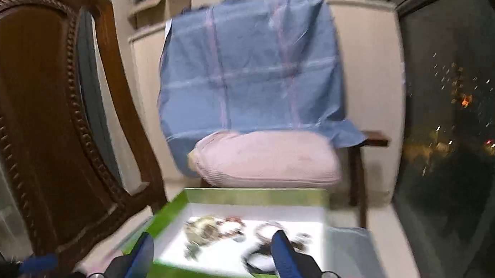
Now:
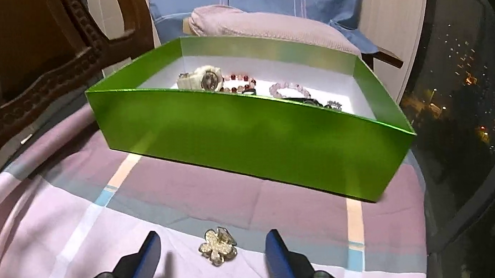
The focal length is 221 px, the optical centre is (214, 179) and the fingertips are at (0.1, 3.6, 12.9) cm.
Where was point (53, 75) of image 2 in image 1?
[93, 228]
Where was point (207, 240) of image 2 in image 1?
out of view
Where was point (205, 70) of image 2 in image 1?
[205, 224]
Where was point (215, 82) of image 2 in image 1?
[214, 232]
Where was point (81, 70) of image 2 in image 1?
[113, 223]
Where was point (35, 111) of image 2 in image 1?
[83, 253]
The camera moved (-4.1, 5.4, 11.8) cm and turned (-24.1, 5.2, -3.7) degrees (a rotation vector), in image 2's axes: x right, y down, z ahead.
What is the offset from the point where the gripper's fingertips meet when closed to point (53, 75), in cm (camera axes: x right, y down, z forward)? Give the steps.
In image 1: (93, 228)
Lens distortion: too large to triangulate
Estimated depth ≈ 18.2 cm
Right of the camera ≈ -18.6 cm
Down from the camera ≈ -12.1 cm
Offset = (right, down, depth) - fingertips = (-18.6, -12.1, 18.2) - (0.1, 3.6, 12.9) = (-18.7, -15.7, 5.3) cm
If I closed now, would that point be between the fingertips? no
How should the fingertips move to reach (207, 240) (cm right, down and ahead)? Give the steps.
In image 1: out of view, so can't triangulate
Estimated depth ≈ 13.5 cm
Right of the camera = (x - centre x) × depth / focal length = (207 - 214) × 13.5 / 221 = -0.4 cm
Down from the camera = (y - centre y) × depth / focal length = (240 - 179) × 13.5 / 221 = 3.7 cm
Offset = (right, down, depth) - fingertips = (-0.4, 3.7, 13.5) - (0.1, 3.6, 12.9) = (-0.5, 0.1, 0.6) cm
If I closed now, would that point be between the fingertips? maybe
